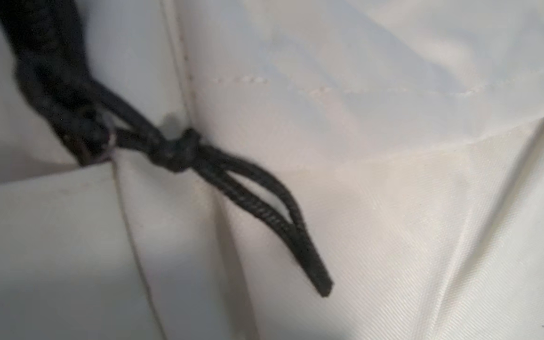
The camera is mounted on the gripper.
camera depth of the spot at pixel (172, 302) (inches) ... 3.6
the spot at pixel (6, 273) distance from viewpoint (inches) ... 3.3
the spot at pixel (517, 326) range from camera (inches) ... 5.0
